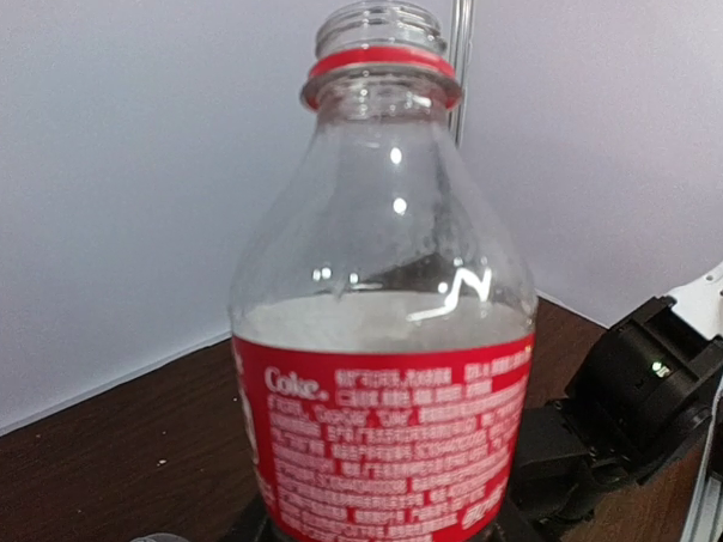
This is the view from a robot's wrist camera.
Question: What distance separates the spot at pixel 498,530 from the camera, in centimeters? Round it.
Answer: 6 cm

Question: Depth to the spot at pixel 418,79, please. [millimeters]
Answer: 66 mm

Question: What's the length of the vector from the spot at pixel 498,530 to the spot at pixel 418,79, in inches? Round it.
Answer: 3 in

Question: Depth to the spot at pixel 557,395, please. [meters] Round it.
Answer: 0.53 m

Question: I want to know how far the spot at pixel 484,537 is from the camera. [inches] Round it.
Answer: 2 in

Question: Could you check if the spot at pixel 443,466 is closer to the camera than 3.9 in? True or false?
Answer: true

